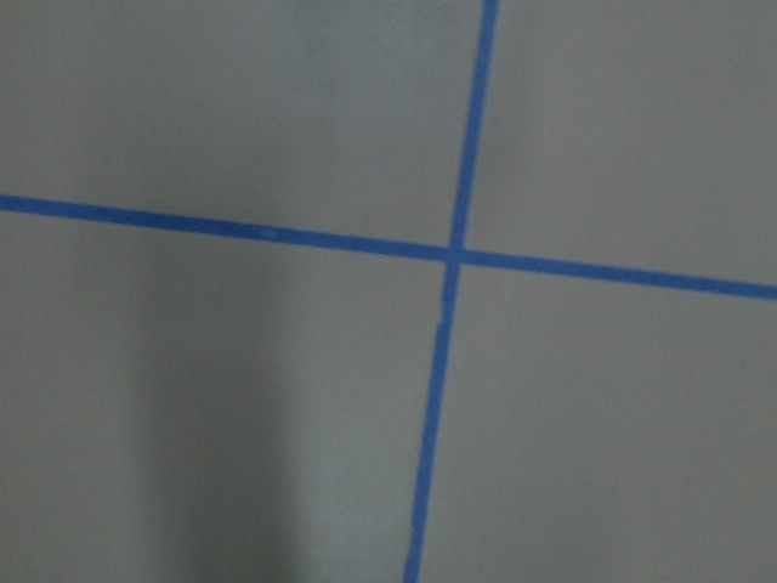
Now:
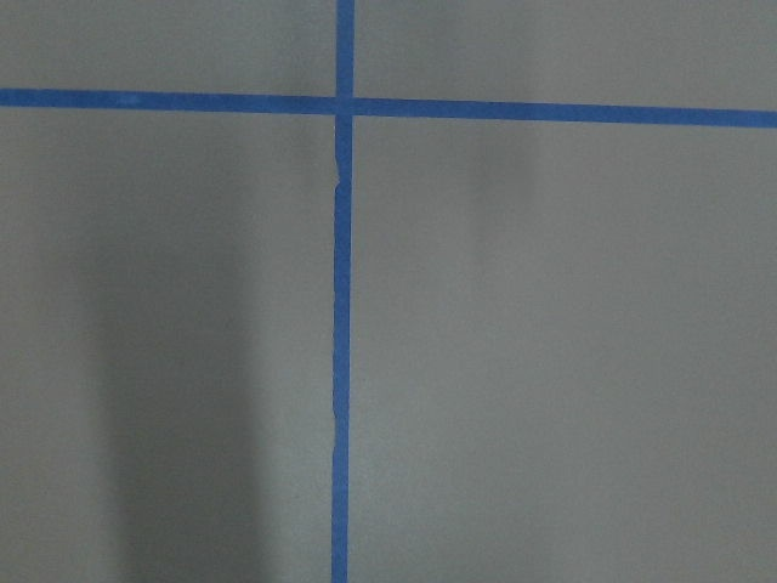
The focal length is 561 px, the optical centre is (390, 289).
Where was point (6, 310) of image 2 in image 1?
[137, 407]
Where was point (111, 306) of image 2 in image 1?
[230, 412]
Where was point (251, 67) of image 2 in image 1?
[379, 215]
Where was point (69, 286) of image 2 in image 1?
[196, 390]
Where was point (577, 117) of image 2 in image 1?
[656, 281]
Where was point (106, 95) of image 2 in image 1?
[250, 228]
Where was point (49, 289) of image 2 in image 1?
[177, 392]
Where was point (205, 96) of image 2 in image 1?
[336, 236]
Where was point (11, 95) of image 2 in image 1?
[168, 220]
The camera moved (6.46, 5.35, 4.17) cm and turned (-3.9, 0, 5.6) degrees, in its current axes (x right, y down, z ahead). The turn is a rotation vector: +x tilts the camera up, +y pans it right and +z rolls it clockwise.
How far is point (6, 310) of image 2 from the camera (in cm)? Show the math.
Match in image 1: (137, 407)
Lens distortion: small
With the camera's turn undone = (137, 407) rotated by (3.9, 0, -5.6) degrees = (151, 391)
Shift in x = 151 − 6 = 145 px
Pixels from centre = 151 − 390 = -239 px
Depth = (focal length × move right − pixels from centre × move ahead) / shift = (561 × 6.46 − (-239) × 4.17) / 145 = (3624.06 − (-996.63)) / 145 = 4620.69 / 145 = 31.9 cm
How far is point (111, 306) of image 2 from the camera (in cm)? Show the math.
Match in image 1: (230, 412)
Lens distortion: small
With the camera's turn undone = (230, 412) rotated by (3.9, 0, -5.6) degrees = (243, 387)
Shift in x = 243 − 111 = 132 px
Pixels from centre = 243 − 390 = -147 px
Depth = (focal length × move right − pixels from centre × move ahead) / shift = (561 × 6.46 − (-147) × 4.17) / 132 = (3624.06 − (-612.99)) / 132 = 4237.05 / 132 = 32.1 cm
